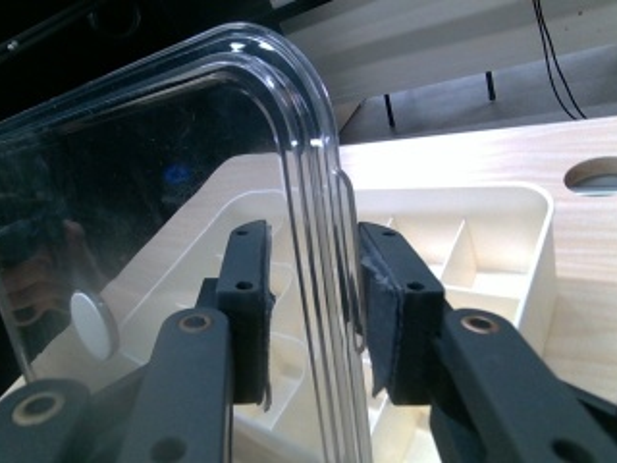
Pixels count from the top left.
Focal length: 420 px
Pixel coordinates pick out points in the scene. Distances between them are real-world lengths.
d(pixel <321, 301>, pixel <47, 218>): 19.9 cm
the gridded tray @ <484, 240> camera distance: 30.7 cm
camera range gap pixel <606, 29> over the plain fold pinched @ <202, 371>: not visible
